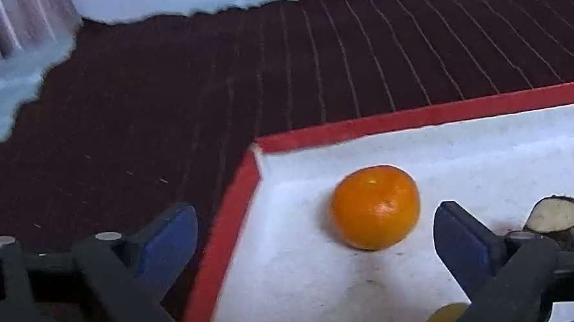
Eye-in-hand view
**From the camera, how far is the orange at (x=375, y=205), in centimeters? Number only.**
21.8

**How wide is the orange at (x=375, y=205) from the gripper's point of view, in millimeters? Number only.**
44

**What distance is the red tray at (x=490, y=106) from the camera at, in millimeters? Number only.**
258

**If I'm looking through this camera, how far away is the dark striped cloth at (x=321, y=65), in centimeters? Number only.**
41.4

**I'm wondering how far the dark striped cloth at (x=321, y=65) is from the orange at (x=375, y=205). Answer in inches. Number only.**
8.3

